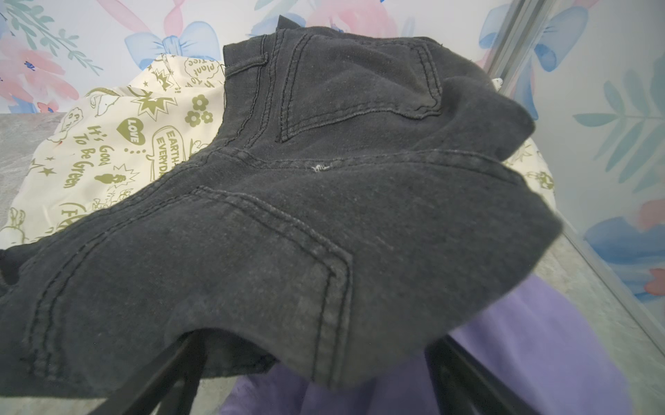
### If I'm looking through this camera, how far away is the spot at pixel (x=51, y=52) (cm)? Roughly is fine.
36 cm

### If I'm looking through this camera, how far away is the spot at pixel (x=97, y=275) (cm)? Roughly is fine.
10 cm

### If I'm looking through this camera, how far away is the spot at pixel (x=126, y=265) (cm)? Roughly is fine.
10 cm

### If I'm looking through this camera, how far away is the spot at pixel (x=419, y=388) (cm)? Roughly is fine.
10 cm

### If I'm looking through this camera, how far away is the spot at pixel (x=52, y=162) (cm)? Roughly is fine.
25 cm

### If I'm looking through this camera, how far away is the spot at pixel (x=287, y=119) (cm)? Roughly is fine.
19 cm

